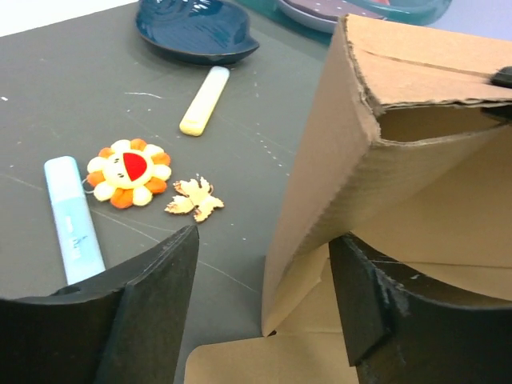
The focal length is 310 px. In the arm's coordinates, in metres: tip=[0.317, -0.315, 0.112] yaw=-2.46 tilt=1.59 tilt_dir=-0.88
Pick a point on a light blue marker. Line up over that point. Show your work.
Light blue marker: pixel (74, 220)
Where the gripper would land: (247, 307)
Error right in the image ≈ -0.132 m
Error up in the image ≈ 0.049 m
Image right, in the arm's axes = (cos(yaw), sin(yaw)) = (cos(-2.46), sin(-2.46)) = (-0.777, -0.630)
Image up, in the arm's axes = (-sin(yaw), cos(yaw)) = (0.630, -0.777)
Move = error right × image right + error up × image up = -0.132 × (-0.777, -0.630) + 0.049 × (0.630, -0.777) = (0.133, 0.045) m
Target = tip + move = (0.317, -0.315) + (0.133, 0.045) = (0.450, -0.270) m
Distance to move = √(0.133² + 0.045²) = 0.140 m
Lined up already (within 0.02 m)? 0.140 ≥ 0.02, so no
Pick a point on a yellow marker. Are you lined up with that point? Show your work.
Yellow marker: pixel (204, 99)
Where the gripper would land: (247, 307)
Error right in the image ≈ -0.058 m
Error up in the image ≈ 0.213 m
Image right, in the arm's axes = (cos(yaw), sin(yaw)) = (cos(-2.46), sin(-2.46)) = (-0.777, -0.630)
Image up, in the arm's axes = (-sin(yaw), cos(yaw)) = (0.630, -0.777)
Move = error right × image right + error up × image up = -0.058 × (-0.777, -0.630) + 0.213 × (0.630, -0.777) = (0.179, -0.129) m
Target = tip + move = (0.317, -0.315) + (0.179, -0.129) = (0.496, -0.444) m
Distance to move = √(0.179² + (-0.129)²) = 0.221 m
Lined up (within 0.02 m)? 0.221 ≥ 0.02, so no
